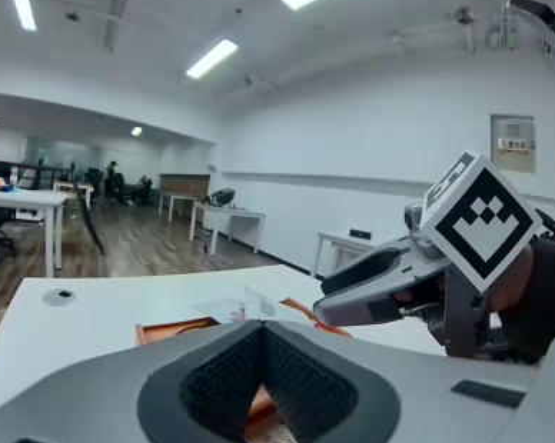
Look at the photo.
does pixel x=86, y=130 exceed 7m in distance from the camera
Answer yes or no. No.
does pixel x=173, y=260 exceed 1m in distance from the camera
Answer yes or no. Yes.
does pixel x=153, y=79 exceed 2m in distance from the camera
Answer yes or no. Yes.
does pixel x=189, y=83 exceed 1.5m in distance from the camera
Answer yes or no. Yes.
